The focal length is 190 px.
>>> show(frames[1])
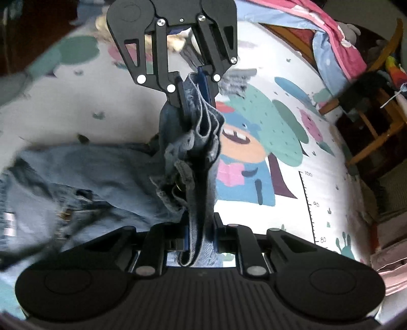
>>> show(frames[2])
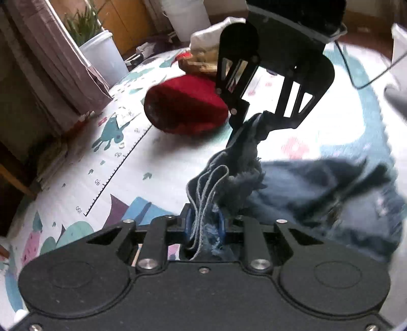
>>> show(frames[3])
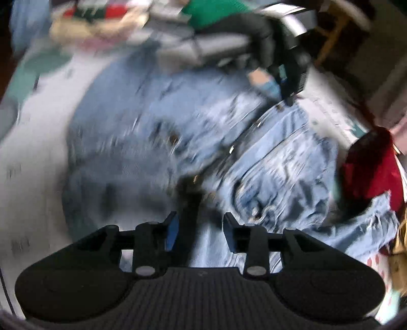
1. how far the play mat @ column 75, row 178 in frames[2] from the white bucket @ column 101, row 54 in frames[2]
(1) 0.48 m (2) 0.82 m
(2) 0.82 m
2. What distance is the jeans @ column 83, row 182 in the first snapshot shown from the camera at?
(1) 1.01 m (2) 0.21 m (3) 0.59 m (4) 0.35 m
(2) 0.21 m
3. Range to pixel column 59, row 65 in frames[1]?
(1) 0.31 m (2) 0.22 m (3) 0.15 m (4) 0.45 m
(1) 0.31 m
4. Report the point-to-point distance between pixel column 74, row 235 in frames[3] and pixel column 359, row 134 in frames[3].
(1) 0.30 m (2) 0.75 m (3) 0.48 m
(2) 0.75 m
